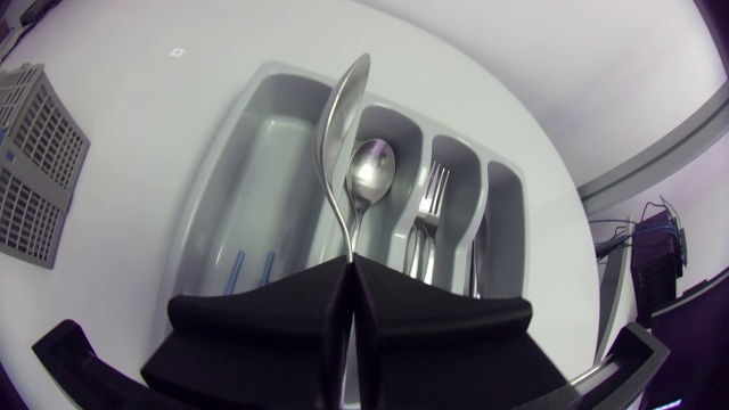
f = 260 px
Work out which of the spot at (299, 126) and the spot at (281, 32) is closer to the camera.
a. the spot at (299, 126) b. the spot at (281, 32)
a.
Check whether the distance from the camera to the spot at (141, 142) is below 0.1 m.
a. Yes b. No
b.
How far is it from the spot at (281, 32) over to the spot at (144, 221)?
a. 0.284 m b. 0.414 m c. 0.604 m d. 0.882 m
a.
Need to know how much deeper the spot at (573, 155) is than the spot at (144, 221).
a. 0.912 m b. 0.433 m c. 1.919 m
b.
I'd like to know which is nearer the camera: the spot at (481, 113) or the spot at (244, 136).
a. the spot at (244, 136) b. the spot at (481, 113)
a.
